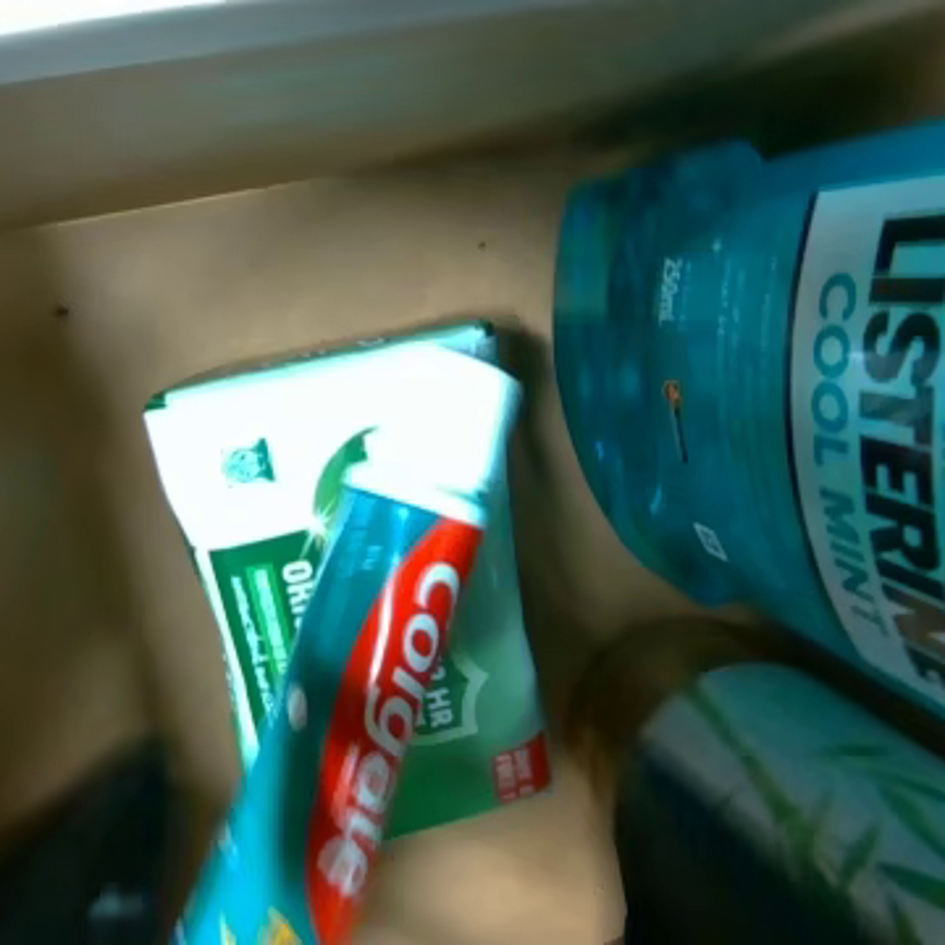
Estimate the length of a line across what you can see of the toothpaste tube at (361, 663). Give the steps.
Actual size ≈ 1.9 cm
Opposite edges: (298, 640), (426, 688)
Size in pixels = √((426 − 298)² + (688 − 640)²) = 137 px
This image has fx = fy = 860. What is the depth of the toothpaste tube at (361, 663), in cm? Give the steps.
Depth = focal length × actual size / size in pixels = 860 × 1.9 / 137 = 11.9 cm
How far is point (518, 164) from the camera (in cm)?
15.6
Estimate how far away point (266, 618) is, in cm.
13.9
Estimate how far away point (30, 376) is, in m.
0.149
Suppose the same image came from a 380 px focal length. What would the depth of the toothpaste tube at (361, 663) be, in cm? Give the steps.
Depth = focal length × actual size / size in pixels = 380 × 1.9 / 137 = 5.3 cm
